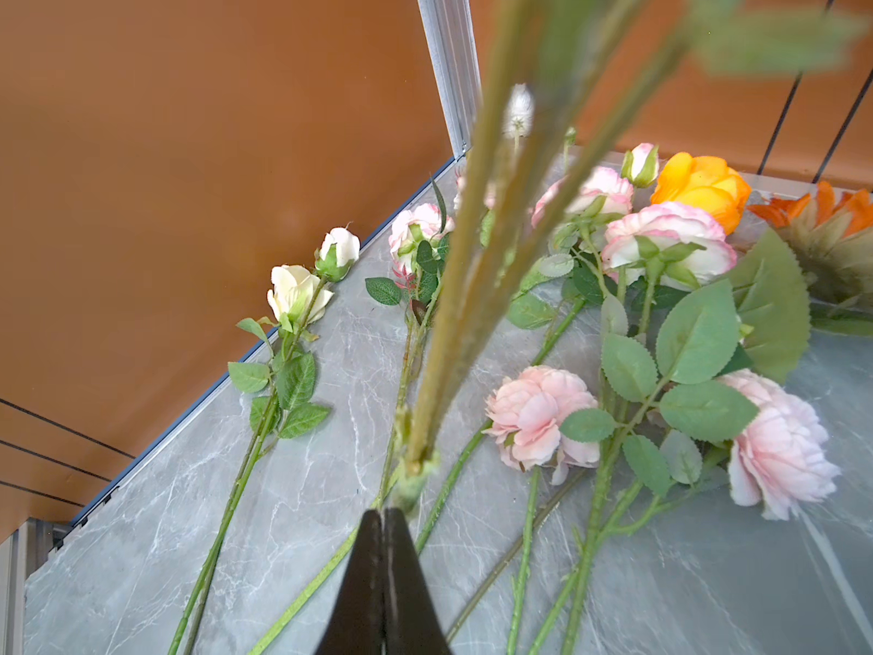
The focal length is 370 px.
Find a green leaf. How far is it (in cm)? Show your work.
Location: (707, 410)
Edge pixels: (692, 437), (721, 383)
Size in the image = √((721 - 692)² + (437 - 383)²) = 61 px
Actual size ≈ 3.0 cm
Depth = focal length × actual size / size in the image = 370 × 3.0 / 61 = 18.2 cm
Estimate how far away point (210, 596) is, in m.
0.287
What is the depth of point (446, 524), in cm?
25.5
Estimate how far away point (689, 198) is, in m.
0.282
